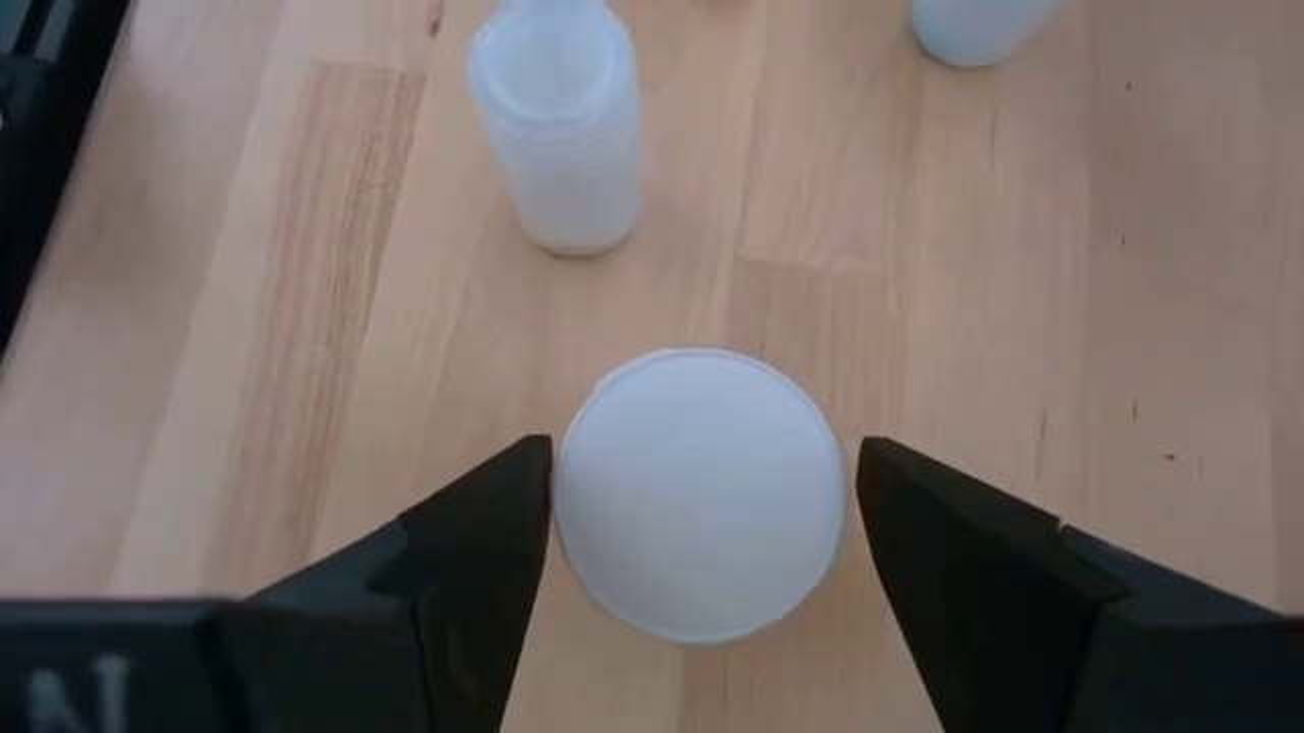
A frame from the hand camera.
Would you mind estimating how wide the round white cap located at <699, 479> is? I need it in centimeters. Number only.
4

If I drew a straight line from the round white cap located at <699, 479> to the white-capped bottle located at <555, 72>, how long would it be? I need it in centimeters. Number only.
7

